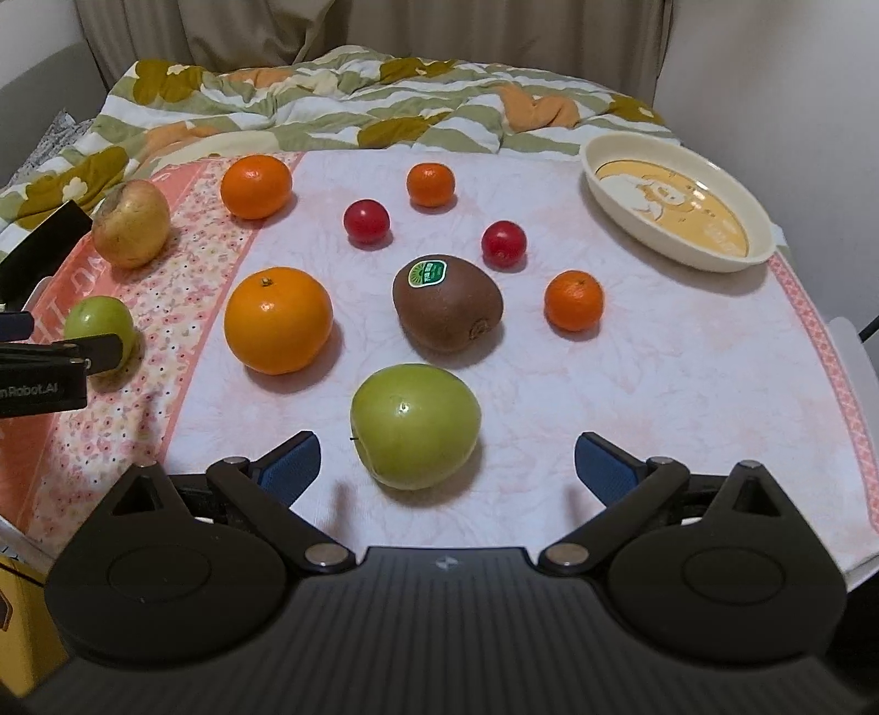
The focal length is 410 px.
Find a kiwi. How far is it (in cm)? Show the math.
Position in the image: (446, 301)
Endpoints: (417, 258), (473, 341)
Apparent size = sqrt((473 - 417)^2 + (341 - 258)^2) = 100 px
Physical size ≈ 5.3 cm
Depth = focal length * physical size / apparent size = 410 * 5.3 / 100 = 21.7 cm
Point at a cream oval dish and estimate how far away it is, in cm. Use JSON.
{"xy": [663, 192], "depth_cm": 34.3}
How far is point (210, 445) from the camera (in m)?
0.185
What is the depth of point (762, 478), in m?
0.069
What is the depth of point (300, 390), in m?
0.209
